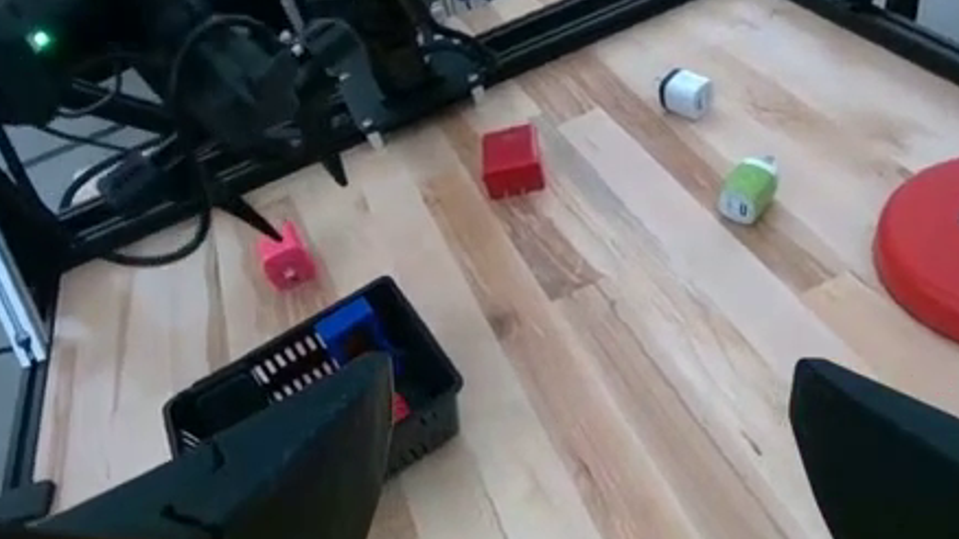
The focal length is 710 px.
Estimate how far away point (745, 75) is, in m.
0.617
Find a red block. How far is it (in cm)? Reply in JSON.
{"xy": [511, 169], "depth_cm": 55.4}
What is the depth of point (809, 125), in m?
0.551
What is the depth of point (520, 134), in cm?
58.1
